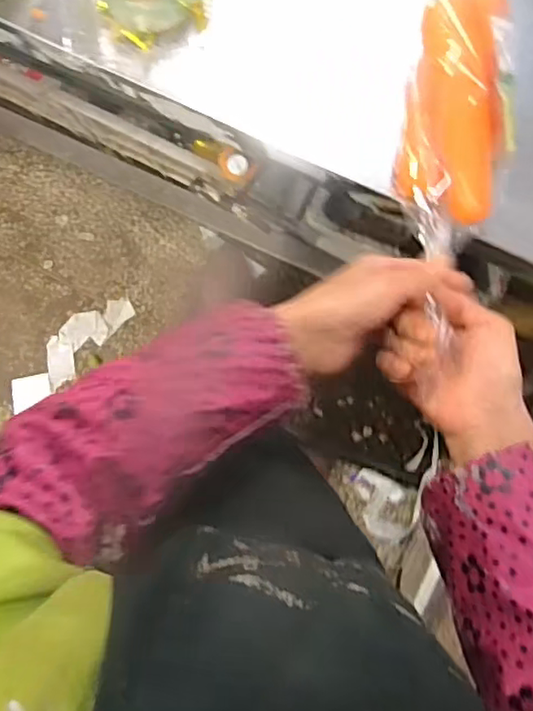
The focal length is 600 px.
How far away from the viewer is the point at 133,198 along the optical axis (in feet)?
4.415

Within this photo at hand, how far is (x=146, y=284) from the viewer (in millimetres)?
1381

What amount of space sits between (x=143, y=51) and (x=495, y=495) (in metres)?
0.465

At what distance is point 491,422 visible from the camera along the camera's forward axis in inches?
18.09

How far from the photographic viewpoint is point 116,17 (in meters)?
0.496

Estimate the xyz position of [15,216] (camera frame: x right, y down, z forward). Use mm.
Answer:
(-610, -344, 1366)

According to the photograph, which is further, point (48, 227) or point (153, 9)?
point (48, 227)

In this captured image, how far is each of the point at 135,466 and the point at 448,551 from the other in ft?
0.782

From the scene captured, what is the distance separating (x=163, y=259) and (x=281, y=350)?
40.18 inches

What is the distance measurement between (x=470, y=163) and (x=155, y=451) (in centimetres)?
30.9

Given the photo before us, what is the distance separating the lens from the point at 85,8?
19.23 inches

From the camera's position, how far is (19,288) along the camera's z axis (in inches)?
54.09

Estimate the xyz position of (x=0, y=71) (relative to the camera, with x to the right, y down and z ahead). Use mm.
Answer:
(-522, -558, 1054)

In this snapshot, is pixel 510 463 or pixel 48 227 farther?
pixel 48 227

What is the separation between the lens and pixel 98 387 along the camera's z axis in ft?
1.296

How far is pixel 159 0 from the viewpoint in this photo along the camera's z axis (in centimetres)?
47.3

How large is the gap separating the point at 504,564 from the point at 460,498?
4.6 cm

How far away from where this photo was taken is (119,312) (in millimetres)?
1368

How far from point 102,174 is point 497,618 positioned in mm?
1197

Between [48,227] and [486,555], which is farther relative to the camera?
[48,227]

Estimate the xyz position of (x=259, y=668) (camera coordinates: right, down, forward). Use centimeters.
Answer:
(-0.5, 11.4, 25.4)
